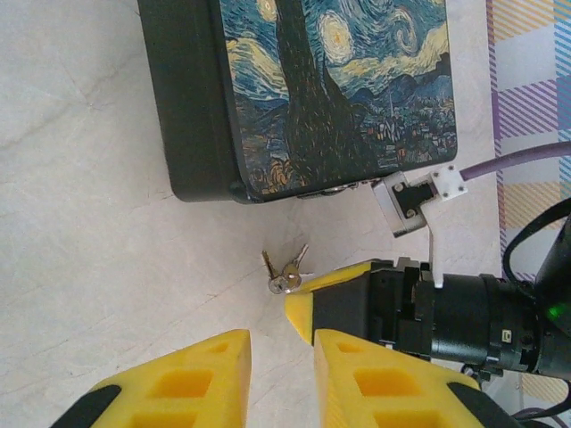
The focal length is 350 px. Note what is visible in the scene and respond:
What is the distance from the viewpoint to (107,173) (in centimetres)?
20.9

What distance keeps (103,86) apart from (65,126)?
0.109 ft

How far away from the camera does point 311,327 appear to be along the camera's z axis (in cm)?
22.3

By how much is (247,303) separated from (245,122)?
156mm

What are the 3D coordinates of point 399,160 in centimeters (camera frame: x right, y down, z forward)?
(8.7, -4.0, 25.7)

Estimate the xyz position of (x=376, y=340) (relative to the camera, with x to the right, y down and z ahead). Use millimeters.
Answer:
(58, 76, 212)

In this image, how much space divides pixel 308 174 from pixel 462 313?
4.96 inches

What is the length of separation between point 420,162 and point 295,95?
136 millimetres

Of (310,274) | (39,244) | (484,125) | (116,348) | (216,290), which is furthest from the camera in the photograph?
(484,125)

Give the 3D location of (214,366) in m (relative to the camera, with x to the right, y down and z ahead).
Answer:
(-0.013, 0.030, 0.070)

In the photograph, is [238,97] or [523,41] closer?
[238,97]

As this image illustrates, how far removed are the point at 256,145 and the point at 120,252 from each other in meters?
0.112

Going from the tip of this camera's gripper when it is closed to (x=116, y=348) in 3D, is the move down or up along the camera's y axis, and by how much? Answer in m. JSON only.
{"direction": "down", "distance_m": 0.047}

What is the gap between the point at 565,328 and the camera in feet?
0.592

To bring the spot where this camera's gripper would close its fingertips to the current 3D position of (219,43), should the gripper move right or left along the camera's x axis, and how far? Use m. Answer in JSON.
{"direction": "left", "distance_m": 0.029}

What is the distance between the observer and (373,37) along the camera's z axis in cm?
23.6

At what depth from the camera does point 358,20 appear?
22.5 centimetres

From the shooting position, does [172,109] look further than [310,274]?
No

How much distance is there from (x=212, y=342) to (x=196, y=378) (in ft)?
0.037

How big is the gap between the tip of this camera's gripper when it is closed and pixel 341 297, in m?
0.130

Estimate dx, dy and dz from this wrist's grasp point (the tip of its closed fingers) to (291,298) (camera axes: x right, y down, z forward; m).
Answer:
(0.007, 0.022, 0.150)

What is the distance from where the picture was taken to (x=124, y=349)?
0.216 metres

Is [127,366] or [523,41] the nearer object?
[127,366]

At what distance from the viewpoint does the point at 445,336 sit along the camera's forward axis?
0.210 m

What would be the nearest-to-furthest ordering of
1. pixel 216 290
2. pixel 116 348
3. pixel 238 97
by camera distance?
1. pixel 238 97
2. pixel 116 348
3. pixel 216 290

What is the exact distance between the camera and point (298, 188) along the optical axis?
19.2cm

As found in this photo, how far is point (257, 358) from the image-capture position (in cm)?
28.2
